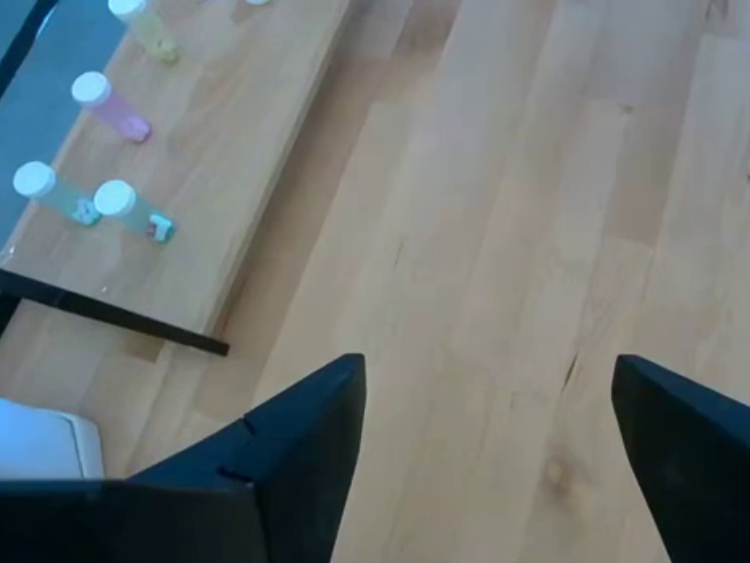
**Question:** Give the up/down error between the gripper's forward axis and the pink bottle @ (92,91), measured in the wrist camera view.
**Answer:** 67 mm up

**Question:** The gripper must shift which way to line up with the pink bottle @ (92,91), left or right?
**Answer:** left

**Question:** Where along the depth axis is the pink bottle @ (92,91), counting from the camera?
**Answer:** approx. 393 mm

